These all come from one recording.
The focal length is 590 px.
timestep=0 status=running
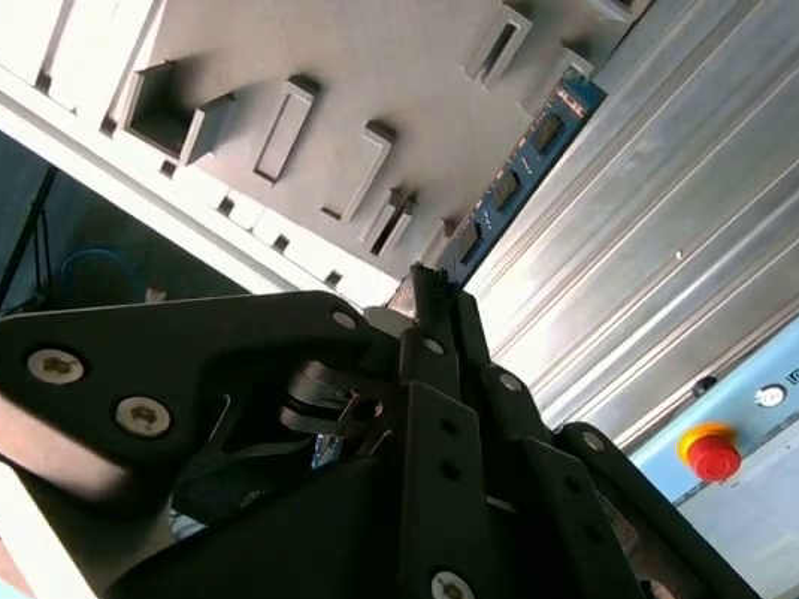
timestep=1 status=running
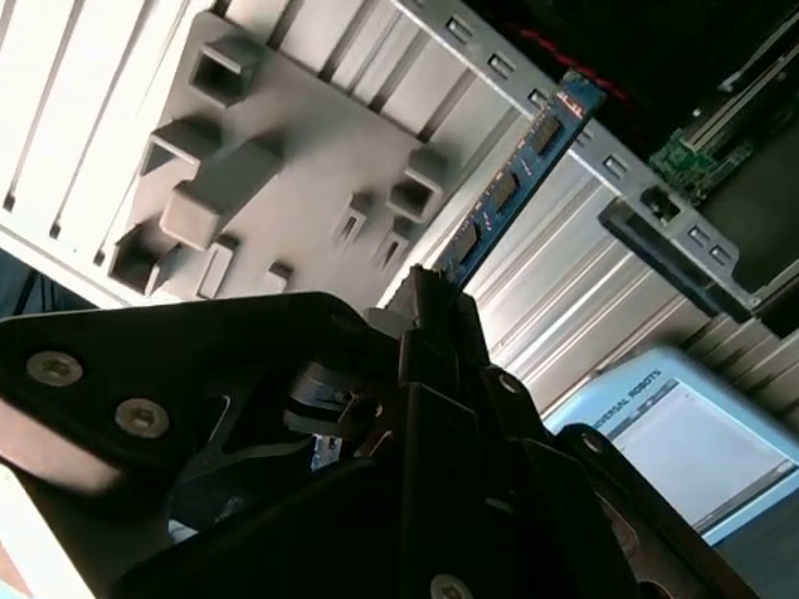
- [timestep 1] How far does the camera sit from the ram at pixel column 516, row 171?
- 15.7 cm
